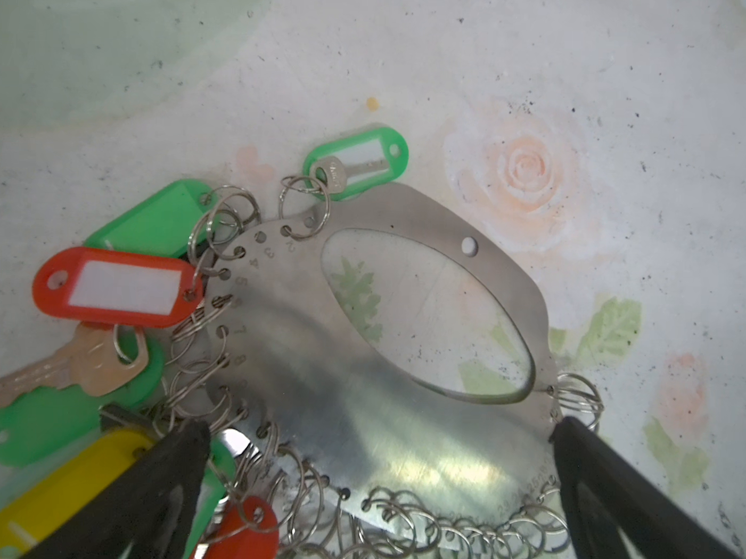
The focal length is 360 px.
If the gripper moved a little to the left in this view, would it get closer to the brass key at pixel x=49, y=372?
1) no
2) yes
2) yes
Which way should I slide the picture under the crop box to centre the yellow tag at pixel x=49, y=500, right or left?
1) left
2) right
2) right
